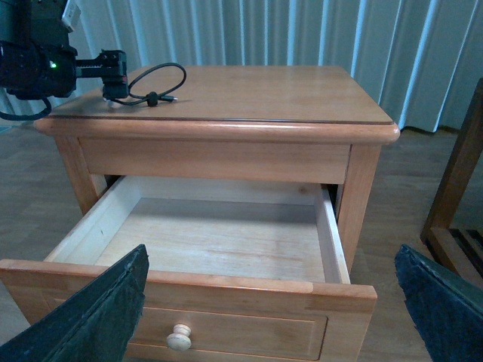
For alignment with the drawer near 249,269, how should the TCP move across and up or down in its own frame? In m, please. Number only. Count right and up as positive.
[0.002, -0.247]
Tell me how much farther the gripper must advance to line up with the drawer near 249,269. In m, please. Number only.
0.232
